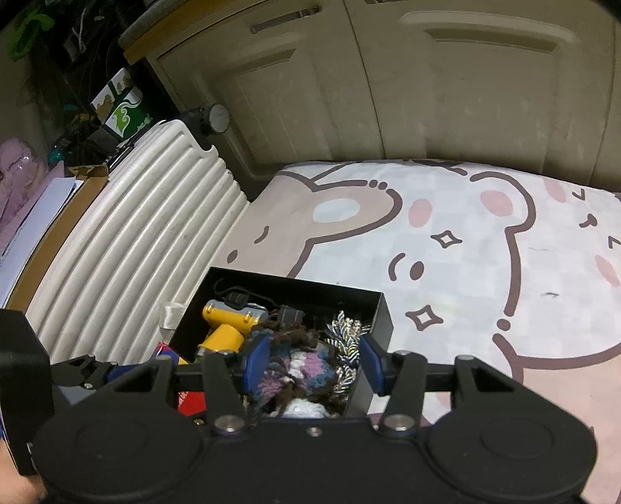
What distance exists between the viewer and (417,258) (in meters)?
0.31

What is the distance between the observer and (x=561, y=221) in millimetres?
261

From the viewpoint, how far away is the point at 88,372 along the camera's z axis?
187mm

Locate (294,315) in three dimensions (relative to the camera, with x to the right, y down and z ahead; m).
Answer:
(-0.021, 0.043, 0.270)

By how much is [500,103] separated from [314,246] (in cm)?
31.8

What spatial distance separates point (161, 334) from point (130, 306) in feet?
0.22

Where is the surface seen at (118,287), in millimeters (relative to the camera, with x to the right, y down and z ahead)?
(-242, 22, 295)

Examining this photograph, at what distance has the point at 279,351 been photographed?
0.709 ft

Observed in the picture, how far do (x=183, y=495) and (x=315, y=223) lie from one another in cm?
37.0

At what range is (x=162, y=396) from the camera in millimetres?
61

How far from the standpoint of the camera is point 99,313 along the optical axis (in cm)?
27.2

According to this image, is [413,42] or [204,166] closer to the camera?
[413,42]

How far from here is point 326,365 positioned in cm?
22.0

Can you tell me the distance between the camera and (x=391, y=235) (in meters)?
0.34

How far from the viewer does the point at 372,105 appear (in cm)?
36.1

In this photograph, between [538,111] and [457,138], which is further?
[457,138]

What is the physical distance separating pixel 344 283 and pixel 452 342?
5.29 inches

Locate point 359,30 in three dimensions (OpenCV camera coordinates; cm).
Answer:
(5.3, -29.9, 26.5)

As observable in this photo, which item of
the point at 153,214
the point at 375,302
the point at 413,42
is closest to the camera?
the point at 375,302

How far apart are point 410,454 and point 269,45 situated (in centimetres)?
45.5

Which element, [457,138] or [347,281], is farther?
[457,138]

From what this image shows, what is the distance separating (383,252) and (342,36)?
0.28 metres

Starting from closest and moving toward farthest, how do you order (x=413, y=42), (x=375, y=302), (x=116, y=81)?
(x=375, y=302)
(x=413, y=42)
(x=116, y=81)
